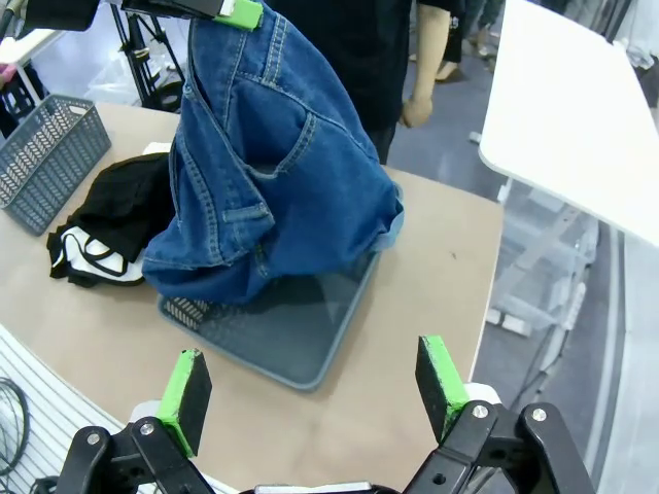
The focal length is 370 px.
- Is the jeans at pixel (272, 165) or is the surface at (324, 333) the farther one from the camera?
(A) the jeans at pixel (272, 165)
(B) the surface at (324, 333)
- B
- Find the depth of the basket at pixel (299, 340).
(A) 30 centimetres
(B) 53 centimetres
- B
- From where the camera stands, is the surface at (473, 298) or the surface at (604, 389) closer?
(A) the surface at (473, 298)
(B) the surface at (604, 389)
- A
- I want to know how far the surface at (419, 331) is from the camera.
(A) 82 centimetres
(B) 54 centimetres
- B
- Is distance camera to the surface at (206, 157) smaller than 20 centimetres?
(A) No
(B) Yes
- A
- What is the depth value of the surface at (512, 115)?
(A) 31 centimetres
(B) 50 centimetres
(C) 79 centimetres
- C
